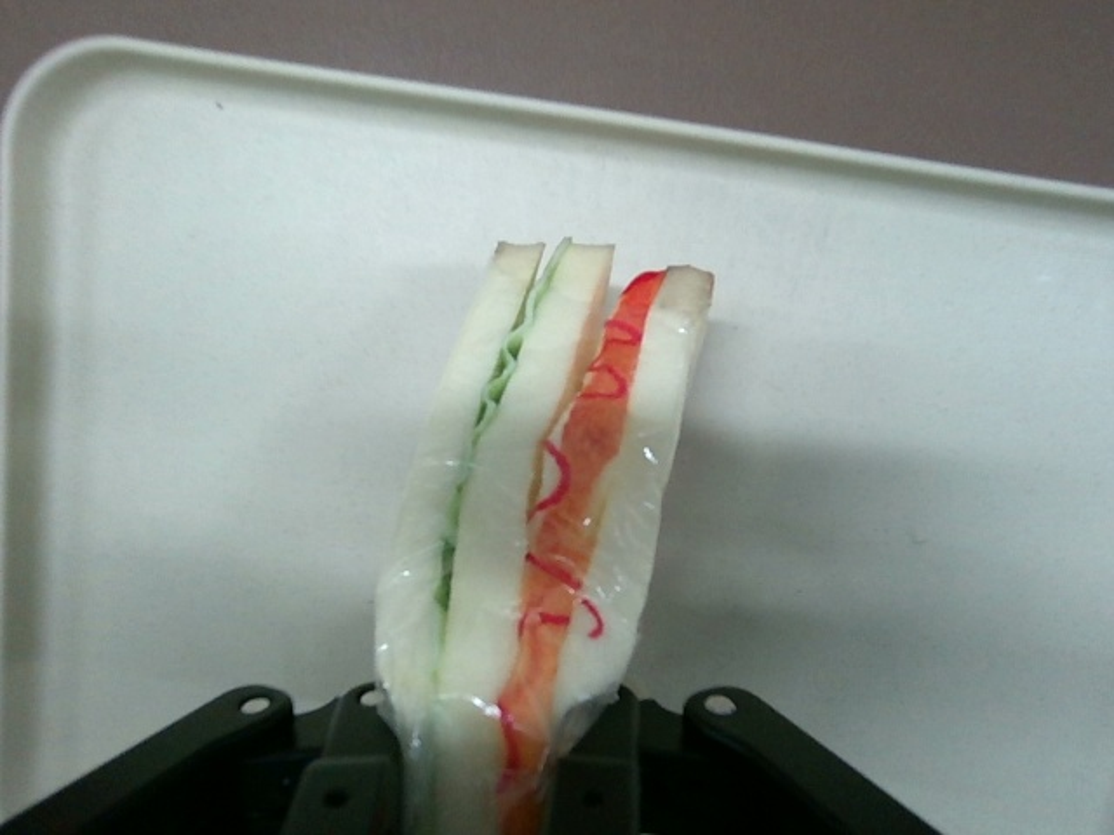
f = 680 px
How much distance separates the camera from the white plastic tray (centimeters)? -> 20.2 centimeters
